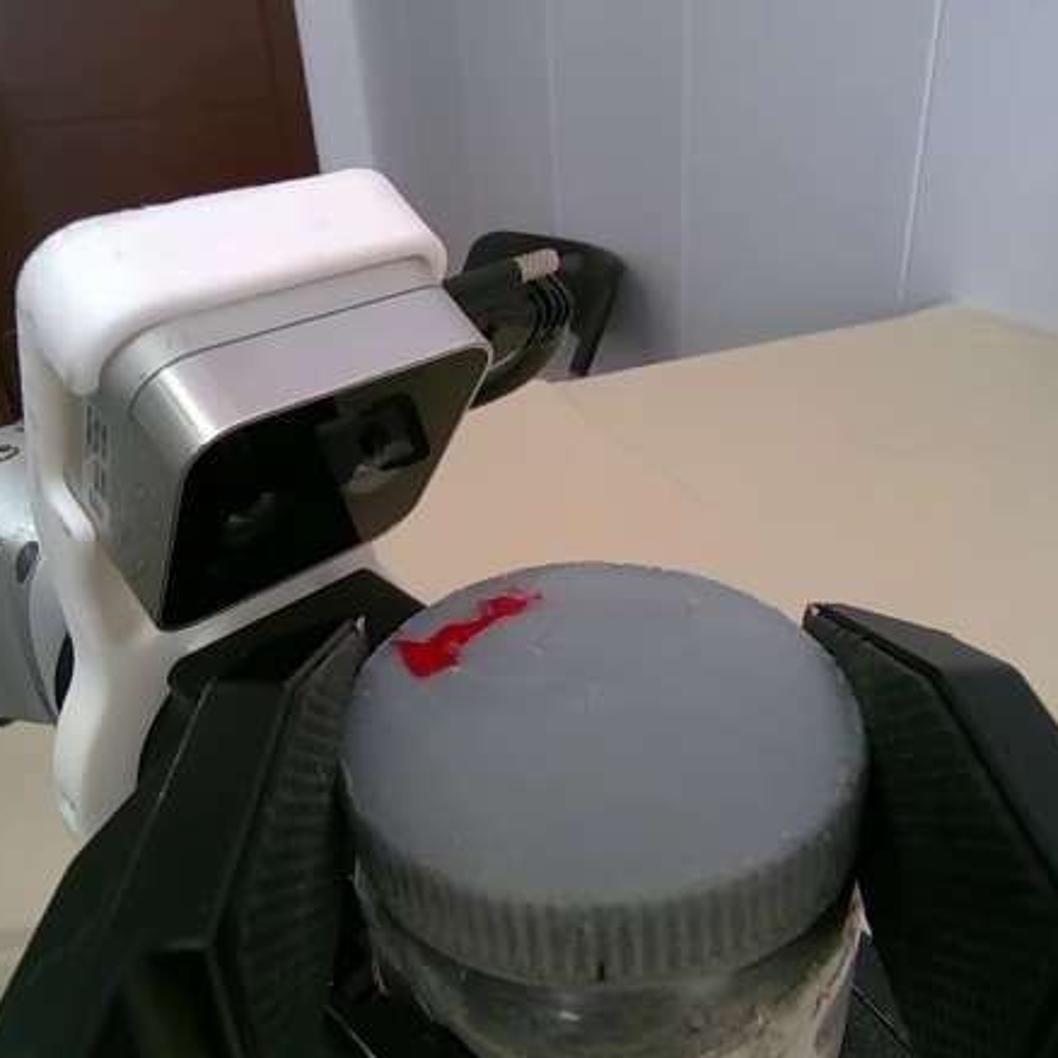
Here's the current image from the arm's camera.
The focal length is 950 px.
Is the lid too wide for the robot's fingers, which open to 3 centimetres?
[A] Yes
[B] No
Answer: A
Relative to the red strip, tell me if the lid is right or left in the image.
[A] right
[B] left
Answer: A
